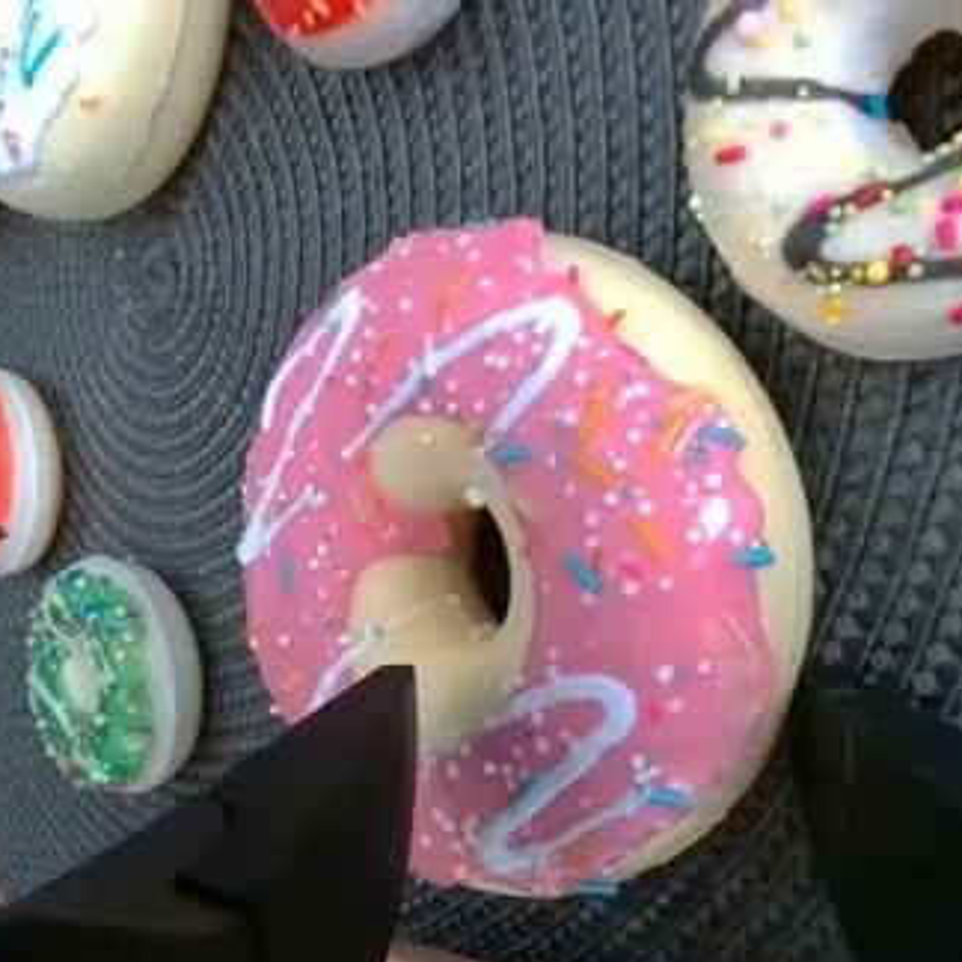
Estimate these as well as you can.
To be level with the pink-frosted donut at (503, 384), the gripper must still advance 6 millimetres.
Aligning the claw with the white donut at (913, 250) in the gripper's own frame takes 23 millimetres right and 50 millimetres up.
From the viewpoint of this photo, the white donut at (913, 250) is 85 millimetres away.
Aligning the claw with the pink-frosted donut at (503, 384) in the gripper's own frame takes 13 millimetres left and 35 millimetres up.
